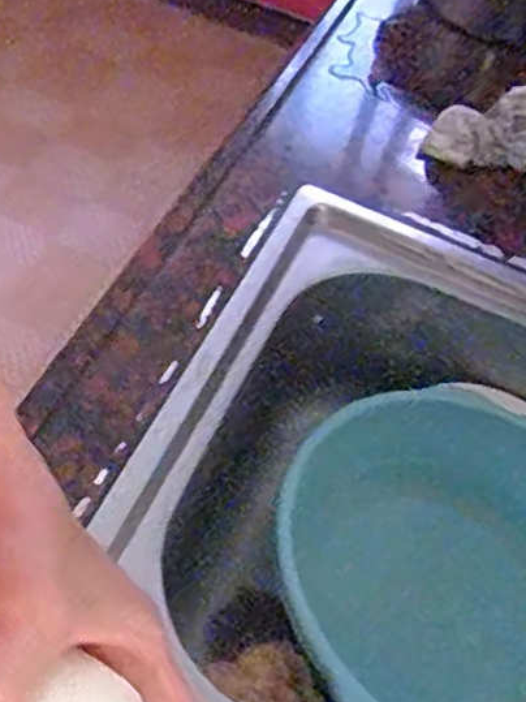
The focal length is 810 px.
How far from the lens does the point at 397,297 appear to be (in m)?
0.639

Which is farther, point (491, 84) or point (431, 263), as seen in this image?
point (491, 84)

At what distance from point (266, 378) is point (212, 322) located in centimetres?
10.0

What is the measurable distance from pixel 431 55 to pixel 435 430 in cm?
46.9

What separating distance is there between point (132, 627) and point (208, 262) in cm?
34.3

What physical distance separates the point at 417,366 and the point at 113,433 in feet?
0.871

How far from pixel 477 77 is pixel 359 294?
0.364 meters

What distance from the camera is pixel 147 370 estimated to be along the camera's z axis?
52.1cm

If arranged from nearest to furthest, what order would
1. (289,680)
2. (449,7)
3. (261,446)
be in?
(289,680), (261,446), (449,7)

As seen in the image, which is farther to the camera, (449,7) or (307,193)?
(449,7)

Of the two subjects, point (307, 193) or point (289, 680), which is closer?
point (289, 680)

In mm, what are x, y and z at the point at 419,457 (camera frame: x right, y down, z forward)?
(117, 80, 630)

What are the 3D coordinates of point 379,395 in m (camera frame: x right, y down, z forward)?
(0.089, 0.034, 0.641)

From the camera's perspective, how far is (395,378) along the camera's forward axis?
64.7cm

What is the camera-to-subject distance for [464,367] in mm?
645

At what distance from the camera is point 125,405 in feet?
1.650

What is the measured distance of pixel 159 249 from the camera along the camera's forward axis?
0.577 meters

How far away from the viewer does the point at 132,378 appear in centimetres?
51.7

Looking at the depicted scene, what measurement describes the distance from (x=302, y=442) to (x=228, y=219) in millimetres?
178

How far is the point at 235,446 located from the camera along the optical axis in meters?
0.627

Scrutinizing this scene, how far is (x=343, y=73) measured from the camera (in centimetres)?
75.9

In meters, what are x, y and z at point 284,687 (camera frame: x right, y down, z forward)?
(0.012, 0.209, 0.517)

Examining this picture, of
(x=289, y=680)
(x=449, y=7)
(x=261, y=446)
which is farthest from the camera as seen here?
(x=449, y=7)
